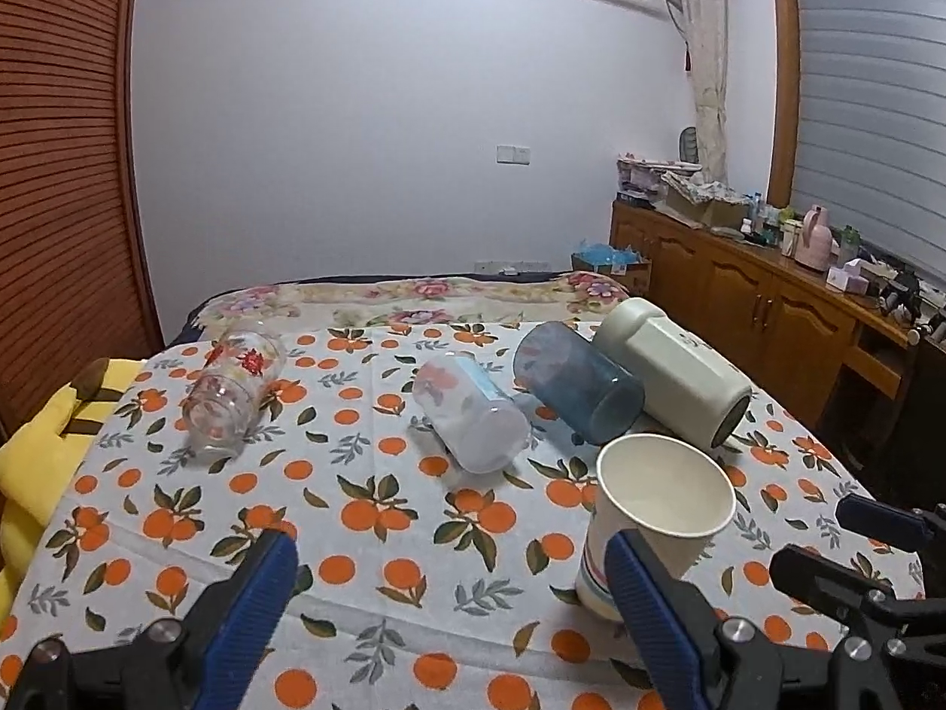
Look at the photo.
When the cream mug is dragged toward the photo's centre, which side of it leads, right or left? left
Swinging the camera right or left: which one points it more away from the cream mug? left
